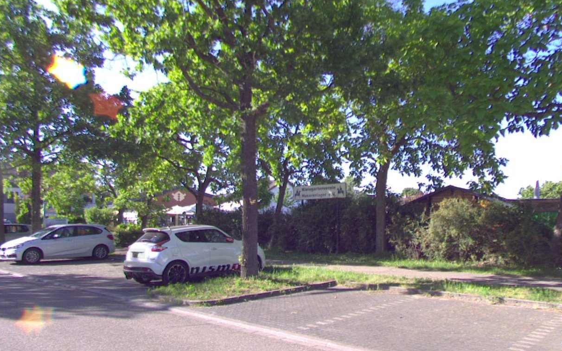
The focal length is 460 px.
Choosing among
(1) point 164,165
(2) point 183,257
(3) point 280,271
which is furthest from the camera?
(1) point 164,165

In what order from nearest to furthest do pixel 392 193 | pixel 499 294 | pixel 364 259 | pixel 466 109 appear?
pixel 499 294
pixel 466 109
pixel 364 259
pixel 392 193

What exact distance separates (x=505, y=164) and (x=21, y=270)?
1845cm

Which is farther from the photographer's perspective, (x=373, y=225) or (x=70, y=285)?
(x=373, y=225)

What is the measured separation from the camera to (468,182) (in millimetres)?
18283

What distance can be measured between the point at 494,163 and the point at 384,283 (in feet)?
29.6

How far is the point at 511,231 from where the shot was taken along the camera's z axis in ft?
48.1

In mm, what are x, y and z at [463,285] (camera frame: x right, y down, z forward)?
(4133, 2400, 10013)

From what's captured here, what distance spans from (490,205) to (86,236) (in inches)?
653

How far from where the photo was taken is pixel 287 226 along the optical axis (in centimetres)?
2108

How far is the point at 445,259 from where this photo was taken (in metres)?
15.6

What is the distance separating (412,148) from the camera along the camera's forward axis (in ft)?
72.7

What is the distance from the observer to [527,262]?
43.6 ft

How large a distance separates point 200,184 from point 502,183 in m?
17.9

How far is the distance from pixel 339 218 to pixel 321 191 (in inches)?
59.5

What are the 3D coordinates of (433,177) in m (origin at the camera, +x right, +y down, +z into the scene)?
(7.34, 0.06, 21.77)

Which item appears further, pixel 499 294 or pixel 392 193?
pixel 392 193

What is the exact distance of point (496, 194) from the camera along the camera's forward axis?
702 inches

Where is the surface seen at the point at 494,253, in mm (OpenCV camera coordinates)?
(7000, 2480, 14519)

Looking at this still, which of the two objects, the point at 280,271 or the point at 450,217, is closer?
the point at 280,271

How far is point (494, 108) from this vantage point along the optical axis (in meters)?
11.5

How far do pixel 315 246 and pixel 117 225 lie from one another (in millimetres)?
21182

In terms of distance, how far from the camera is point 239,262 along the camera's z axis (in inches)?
437
